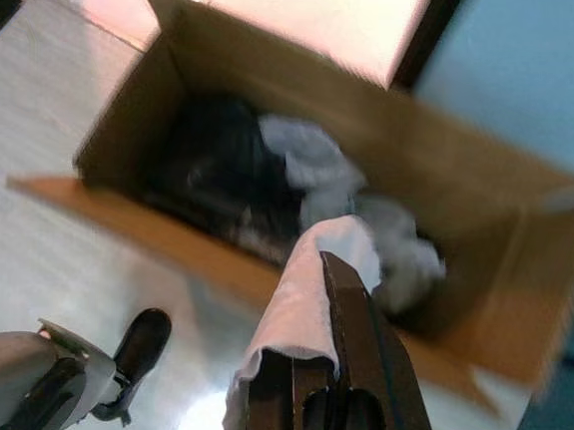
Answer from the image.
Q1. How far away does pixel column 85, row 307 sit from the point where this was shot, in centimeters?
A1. Pixel column 85, row 307 has a depth from the camera of 68.9 centimeters.

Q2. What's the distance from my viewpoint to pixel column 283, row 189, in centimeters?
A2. In camera coordinates, pixel column 283, row 189 has a depth of 52.2 centimeters.

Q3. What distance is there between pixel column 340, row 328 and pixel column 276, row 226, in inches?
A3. From pixel column 340, row 328 to pixel column 276, row 226 it is 16.3 inches.

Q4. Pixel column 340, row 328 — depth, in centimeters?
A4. Seen from the camera, pixel column 340, row 328 lies at a depth of 7.3 centimeters.

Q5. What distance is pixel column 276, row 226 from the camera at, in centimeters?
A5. The range from the camera to pixel column 276, row 226 is 48.7 centimeters.

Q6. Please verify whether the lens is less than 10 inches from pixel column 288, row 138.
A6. Nope

